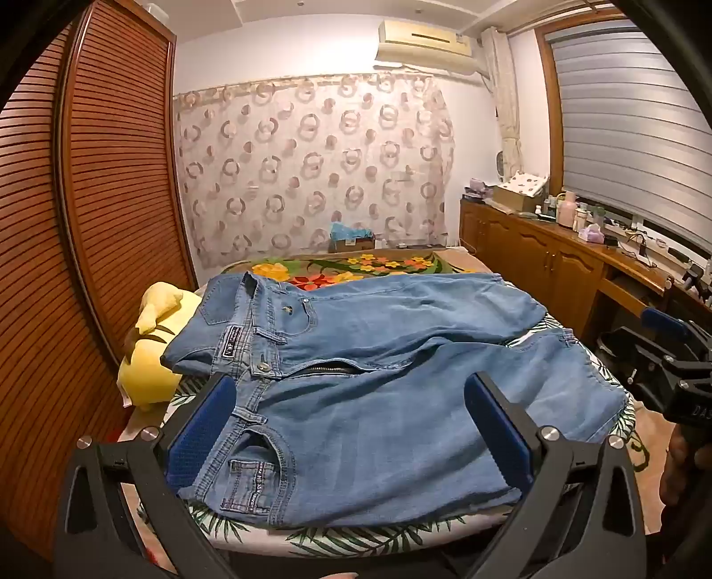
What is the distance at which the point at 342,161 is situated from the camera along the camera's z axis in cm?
176.9

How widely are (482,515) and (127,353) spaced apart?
2.154 ft

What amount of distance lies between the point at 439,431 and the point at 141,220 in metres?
1.04

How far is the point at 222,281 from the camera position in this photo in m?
0.48

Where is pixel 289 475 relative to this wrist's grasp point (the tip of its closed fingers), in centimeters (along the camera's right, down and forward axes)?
(-5.2, 11.9, 7.1)

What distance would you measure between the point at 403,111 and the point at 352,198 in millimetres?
789

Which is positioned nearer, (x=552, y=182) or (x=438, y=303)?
(x=438, y=303)

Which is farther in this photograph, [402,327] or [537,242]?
[537,242]

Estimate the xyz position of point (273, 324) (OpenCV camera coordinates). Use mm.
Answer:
(-112, 36, 391)

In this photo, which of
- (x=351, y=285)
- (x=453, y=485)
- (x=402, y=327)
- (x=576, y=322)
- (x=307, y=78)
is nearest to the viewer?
(x=453, y=485)

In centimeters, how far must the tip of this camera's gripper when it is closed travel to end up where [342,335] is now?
26.8

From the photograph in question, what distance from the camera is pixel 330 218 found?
1926 millimetres

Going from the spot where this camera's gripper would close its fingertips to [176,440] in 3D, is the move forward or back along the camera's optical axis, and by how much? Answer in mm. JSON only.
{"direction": "back", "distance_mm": 69}

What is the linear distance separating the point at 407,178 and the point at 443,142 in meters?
0.43

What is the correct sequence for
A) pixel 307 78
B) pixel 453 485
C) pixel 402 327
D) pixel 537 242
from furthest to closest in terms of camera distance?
pixel 307 78, pixel 537 242, pixel 402 327, pixel 453 485

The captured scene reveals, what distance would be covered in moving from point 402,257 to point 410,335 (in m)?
1.06

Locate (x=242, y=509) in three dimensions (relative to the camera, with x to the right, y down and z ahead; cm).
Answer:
(-9.2, 18.0, 17.1)

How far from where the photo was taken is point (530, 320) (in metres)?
0.41

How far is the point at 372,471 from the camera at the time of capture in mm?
207

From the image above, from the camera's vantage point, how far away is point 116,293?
1.952 ft

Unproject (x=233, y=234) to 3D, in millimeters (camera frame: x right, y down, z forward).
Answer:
(-861, -490, 1873)

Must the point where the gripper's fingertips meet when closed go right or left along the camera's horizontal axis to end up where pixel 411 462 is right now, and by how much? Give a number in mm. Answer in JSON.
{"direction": "right", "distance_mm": 56}

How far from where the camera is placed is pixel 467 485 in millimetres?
179

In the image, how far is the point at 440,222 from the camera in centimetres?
202.4

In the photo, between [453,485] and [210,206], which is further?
[210,206]

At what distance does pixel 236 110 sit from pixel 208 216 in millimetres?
827

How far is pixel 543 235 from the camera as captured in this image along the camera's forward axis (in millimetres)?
1210
